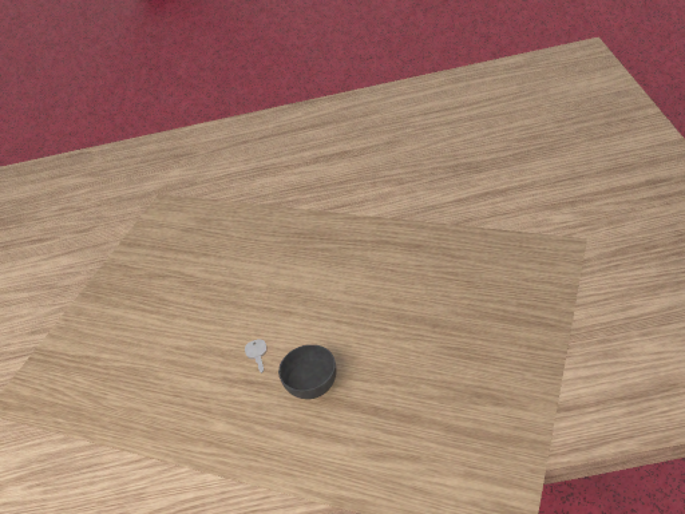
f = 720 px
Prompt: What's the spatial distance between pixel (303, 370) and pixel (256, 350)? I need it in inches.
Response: 2.7 in.

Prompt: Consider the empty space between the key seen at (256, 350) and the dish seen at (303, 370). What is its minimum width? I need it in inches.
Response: 1.3 in.

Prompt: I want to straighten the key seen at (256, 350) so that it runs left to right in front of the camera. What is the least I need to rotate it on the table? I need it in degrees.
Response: 75 deg.

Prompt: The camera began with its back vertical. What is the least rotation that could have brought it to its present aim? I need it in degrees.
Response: 43 deg.

